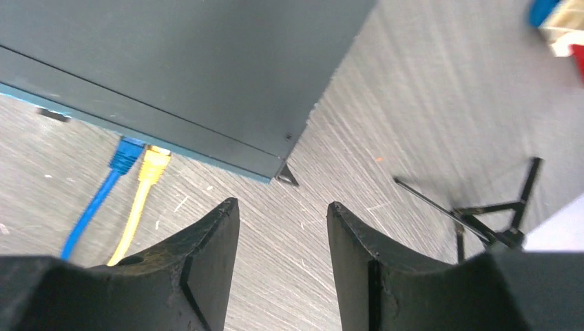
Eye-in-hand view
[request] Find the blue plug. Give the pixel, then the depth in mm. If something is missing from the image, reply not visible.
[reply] <127, 154>, 168 mm
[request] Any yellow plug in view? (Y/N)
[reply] Y
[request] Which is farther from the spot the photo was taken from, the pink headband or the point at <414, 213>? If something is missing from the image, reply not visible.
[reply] not visible
